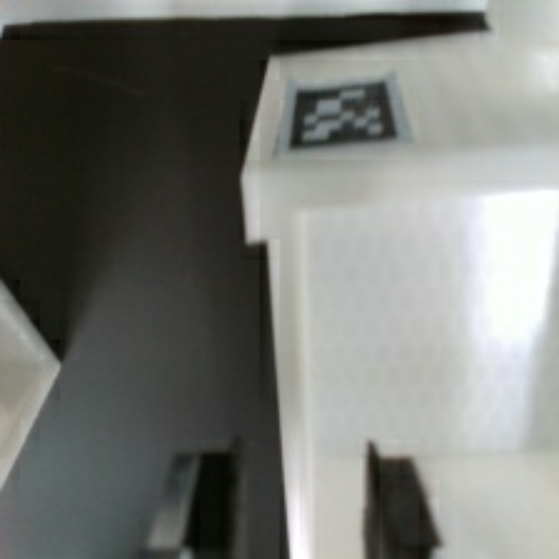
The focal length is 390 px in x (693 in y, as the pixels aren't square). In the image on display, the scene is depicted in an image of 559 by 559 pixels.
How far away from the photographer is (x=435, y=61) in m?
0.099

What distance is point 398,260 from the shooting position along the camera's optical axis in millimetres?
118

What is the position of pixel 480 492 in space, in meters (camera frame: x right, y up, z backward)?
(0.065, -0.040, -0.130)

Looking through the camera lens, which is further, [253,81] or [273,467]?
[273,467]

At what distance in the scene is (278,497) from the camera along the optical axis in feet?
0.515

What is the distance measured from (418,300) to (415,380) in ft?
0.058

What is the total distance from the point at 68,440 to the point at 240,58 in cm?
11.3

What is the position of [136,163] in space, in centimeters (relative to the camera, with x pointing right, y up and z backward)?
(-4.4, 1.9, -11.9)

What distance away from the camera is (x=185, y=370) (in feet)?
0.462

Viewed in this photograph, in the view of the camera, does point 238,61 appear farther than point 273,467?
No

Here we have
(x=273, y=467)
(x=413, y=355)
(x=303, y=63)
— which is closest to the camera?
(x=303, y=63)

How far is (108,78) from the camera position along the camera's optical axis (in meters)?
0.112

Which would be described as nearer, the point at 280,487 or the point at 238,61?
the point at 238,61

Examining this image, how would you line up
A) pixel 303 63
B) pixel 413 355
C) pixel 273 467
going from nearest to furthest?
pixel 303 63, pixel 413 355, pixel 273 467

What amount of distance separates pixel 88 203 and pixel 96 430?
0.056m

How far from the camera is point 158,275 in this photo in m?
0.130

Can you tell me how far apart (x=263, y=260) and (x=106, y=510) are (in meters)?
0.099

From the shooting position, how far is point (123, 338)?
13.9 centimetres

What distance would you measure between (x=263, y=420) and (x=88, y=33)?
8.9cm

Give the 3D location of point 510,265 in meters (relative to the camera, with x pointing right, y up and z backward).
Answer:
(0.066, 0.002, -0.116)

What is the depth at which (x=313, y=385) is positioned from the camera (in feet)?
0.446

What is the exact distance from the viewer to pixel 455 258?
0.117m

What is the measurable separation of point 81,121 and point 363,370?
0.098 meters
